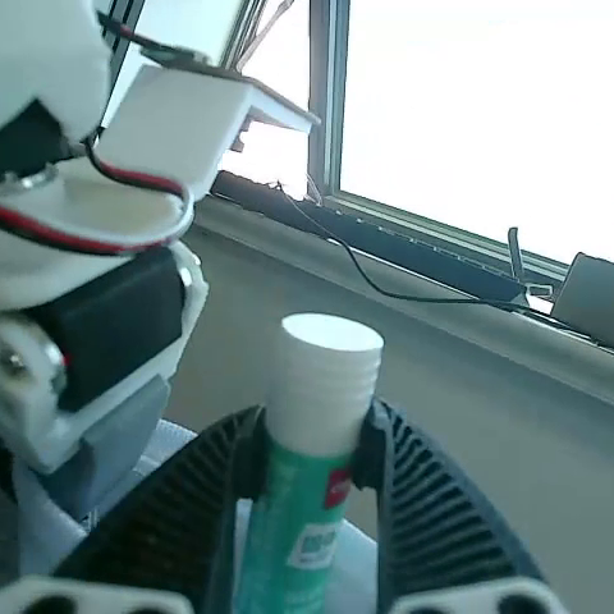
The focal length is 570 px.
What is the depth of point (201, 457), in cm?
10.4
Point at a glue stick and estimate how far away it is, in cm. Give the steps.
Location: (329, 354)
Endpoints: (268, 461), (350, 477)
Size in pixels = √((350 - 268)² + (477 - 461)²) = 84 px
Actual size ≈ 1.7 cm
Distance from the camera = focal length · actual size / size in pixels = 570 · 1.7 / 84 = 11.5 cm
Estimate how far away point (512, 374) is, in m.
0.414
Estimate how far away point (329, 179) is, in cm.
100.9
